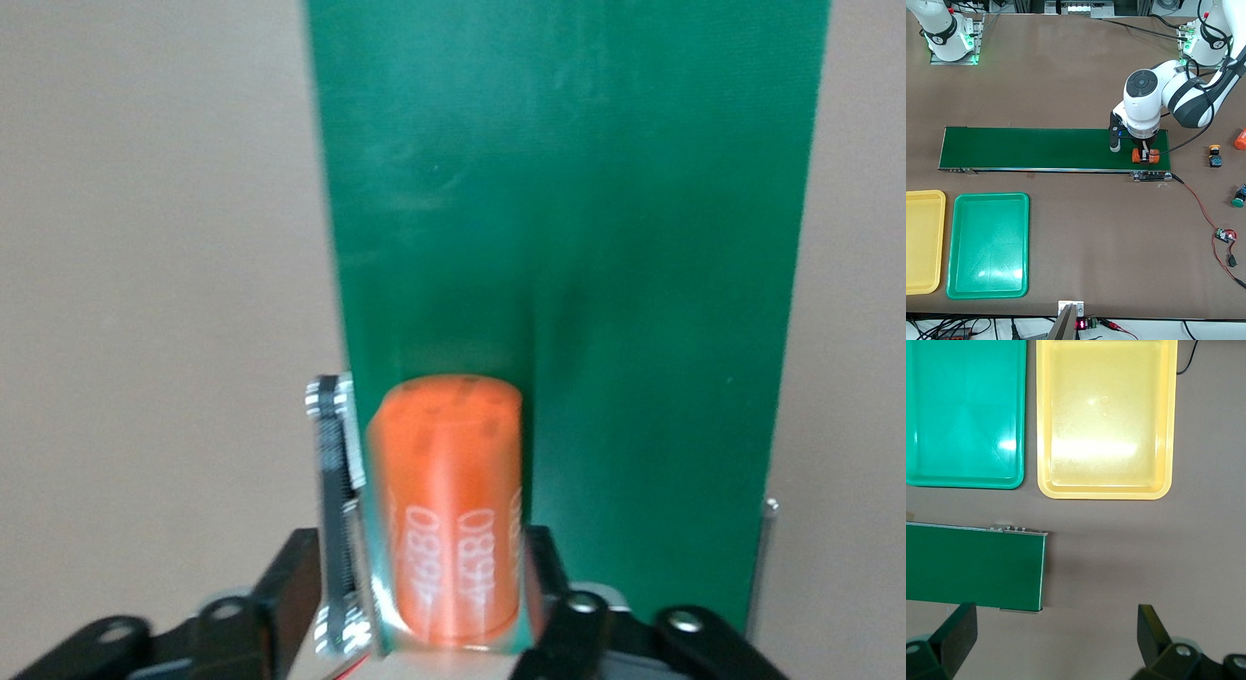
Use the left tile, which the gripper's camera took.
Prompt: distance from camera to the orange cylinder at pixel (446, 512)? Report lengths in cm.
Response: 13.5 cm

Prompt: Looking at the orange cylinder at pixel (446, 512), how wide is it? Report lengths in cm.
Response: 3.7 cm

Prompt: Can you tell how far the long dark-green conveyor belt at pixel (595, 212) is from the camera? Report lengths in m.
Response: 0.169 m

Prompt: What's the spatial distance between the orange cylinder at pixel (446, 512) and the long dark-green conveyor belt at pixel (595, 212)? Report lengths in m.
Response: 0.099 m

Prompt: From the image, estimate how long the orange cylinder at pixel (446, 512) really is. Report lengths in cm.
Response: 7.4 cm

